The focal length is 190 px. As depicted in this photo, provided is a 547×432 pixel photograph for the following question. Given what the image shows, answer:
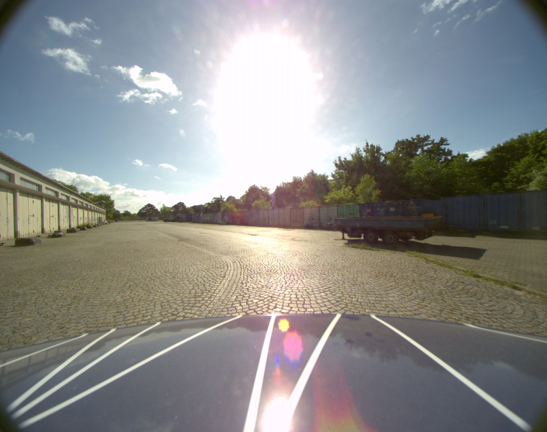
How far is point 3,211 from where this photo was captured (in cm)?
1286

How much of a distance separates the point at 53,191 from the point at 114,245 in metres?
19.1

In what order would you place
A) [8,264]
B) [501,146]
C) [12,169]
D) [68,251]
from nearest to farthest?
[8,264], [68,251], [12,169], [501,146]

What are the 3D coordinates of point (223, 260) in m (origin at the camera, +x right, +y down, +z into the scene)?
(-2.07, 1.71, 7.77)

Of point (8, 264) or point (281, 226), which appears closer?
point (8, 264)

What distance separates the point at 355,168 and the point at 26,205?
41881 mm

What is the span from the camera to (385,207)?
16692 millimetres

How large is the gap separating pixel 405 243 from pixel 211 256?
34.0 ft

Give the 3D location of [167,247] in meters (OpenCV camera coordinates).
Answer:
(-6.25, 1.72, 11.26)

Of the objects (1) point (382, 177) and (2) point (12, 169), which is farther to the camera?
(1) point (382, 177)

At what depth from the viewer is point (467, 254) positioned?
26.0ft

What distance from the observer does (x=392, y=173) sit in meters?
32.1

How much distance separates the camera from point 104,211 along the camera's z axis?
75675 mm

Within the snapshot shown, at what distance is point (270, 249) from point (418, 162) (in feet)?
123

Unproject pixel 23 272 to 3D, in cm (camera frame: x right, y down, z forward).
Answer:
(-758, 164, 579)

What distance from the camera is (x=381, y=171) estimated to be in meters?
34.1

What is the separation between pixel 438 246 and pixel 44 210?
1288 inches

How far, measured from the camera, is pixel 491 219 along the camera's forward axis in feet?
40.4

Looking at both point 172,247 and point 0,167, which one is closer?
point 172,247

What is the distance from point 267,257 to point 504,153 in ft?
212

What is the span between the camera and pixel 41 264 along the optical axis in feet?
22.4

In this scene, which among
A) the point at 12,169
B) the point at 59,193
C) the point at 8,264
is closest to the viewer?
the point at 8,264

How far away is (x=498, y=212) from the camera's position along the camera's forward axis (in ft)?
39.5
